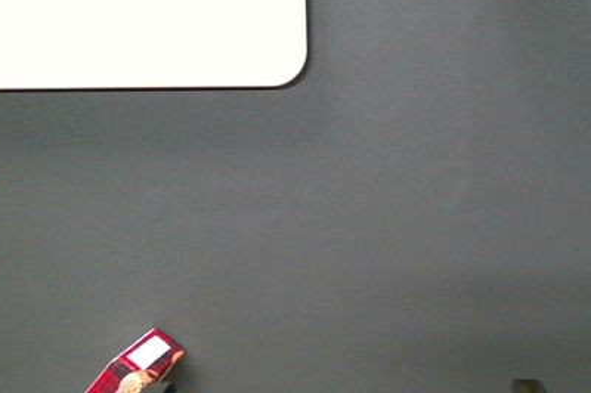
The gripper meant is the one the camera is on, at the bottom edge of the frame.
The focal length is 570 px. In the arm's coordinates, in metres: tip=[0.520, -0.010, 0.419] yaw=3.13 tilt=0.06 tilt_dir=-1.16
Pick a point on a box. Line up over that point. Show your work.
Box: pixel (117, 383)
Going straight down, the gripper lands at: (377, 204)
Error right in the picture ≈ -0.238 m
Error up in the picture ≈ -0.155 m
Picture right, in the arm's axes = (cos(yaw), sin(yaw)) = (cos(3.13), sin(3.13)) = (-1.000, 0.012)
Picture up, in the arm's axes = (-sin(yaw), cos(yaw)) = (-0.012, -1.000)
Move = error right · picture right + error up · picture up = -0.238 · (-1.000, 0.012) + (-0.155) · (-0.012, -1.000) = (0.240, 0.152) m
Goal = tip + move = (0.520, -0.010) + (0.240, 0.152) = (0.760, 0.142) m
Length of the move = √(0.240² + 0.152²) = 0.284 m
Lined up already (within 0.02 m)? 0.284 ≥ 0.02, so no
